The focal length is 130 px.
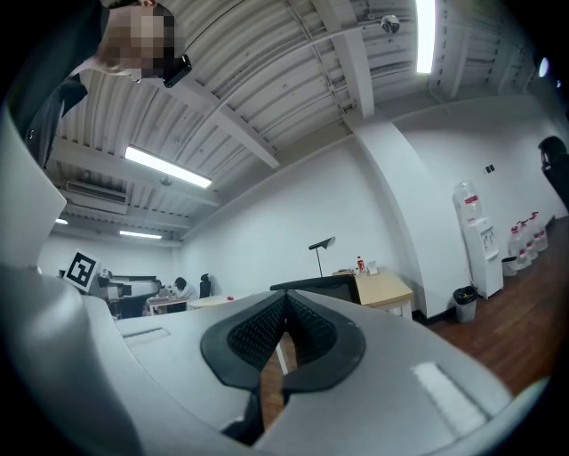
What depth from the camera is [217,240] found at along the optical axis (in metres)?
3.088

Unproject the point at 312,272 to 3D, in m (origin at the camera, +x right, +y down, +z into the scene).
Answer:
(0.374, 0.722, 1.866)

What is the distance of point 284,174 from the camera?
7.744ft

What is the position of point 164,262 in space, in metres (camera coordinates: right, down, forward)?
(-4.780, 1.513, 4.027)

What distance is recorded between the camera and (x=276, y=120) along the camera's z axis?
176.1cm

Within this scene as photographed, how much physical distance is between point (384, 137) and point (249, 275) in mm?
3133

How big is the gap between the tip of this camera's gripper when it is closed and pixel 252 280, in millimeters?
2588

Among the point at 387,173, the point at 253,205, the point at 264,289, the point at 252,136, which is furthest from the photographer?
the point at 253,205

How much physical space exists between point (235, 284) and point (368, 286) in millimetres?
2562

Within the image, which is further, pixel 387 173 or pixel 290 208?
pixel 290 208

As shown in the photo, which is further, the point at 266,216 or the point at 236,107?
the point at 266,216

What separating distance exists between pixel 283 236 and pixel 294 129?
1.810 metres

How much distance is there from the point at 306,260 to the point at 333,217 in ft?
2.437

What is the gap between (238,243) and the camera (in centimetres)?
268.8

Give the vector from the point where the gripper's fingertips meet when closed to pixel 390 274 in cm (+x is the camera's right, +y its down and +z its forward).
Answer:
(94.6, 41.1, 88.3)

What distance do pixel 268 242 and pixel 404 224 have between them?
2.010 m

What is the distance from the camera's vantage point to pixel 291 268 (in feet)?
6.706

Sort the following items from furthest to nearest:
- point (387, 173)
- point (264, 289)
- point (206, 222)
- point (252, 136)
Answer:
point (206, 222)
point (264, 289)
point (252, 136)
point (387, 173)

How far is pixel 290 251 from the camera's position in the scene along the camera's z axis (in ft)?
6.857

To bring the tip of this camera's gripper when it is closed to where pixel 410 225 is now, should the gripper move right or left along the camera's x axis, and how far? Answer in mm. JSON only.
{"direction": "right", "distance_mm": 1317}

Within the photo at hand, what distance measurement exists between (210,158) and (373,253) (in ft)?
9.851

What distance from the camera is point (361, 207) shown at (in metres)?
1.663

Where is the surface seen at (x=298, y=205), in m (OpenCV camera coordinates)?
(0.184, -0.292, 2.135)

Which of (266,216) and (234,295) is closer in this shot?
(234,295)

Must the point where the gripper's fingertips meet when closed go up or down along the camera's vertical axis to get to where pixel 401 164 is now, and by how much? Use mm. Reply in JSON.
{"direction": "up", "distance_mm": 759}

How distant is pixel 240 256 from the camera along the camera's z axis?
103.26 inches

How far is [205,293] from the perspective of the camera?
2.743m
